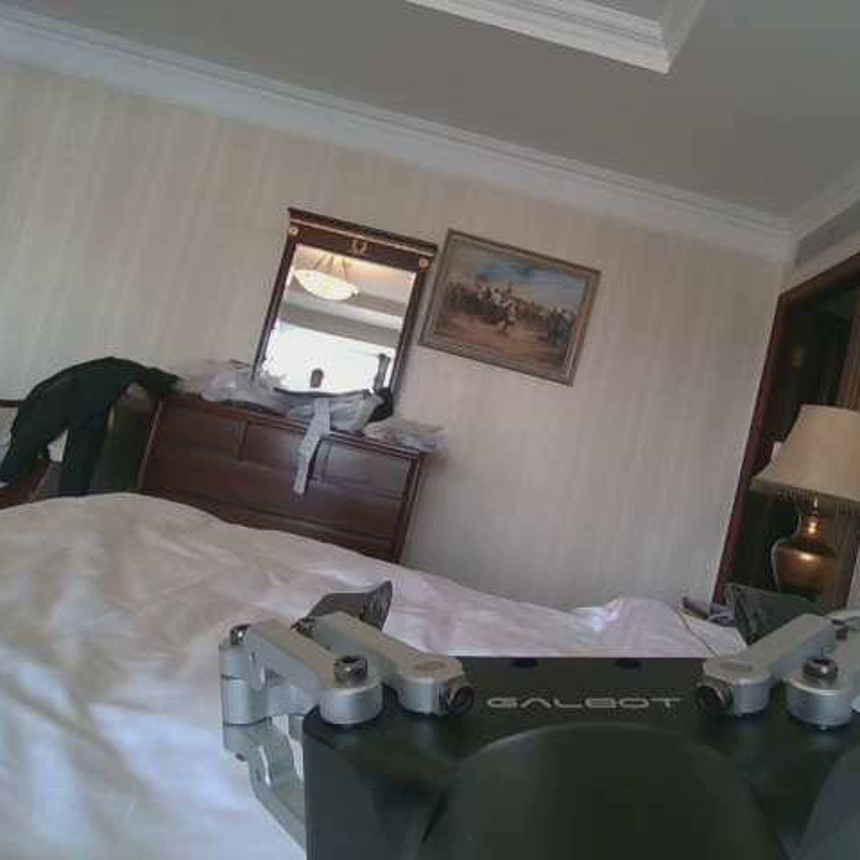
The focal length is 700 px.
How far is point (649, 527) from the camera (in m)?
3.649
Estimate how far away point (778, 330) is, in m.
3.645
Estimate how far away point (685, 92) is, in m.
2.824
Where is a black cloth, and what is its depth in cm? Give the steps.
Location: (74, 402)
Opposite edges: (36, 387), (103, 441)
Apparent span = √((103 - 36)² + (441 - 387)²) = 86 px
Real span ≈ 34.2 cm
Distance from the camera = focal length · real span / apparent span = 700 · 34.2 / 86 = 278.4 cm
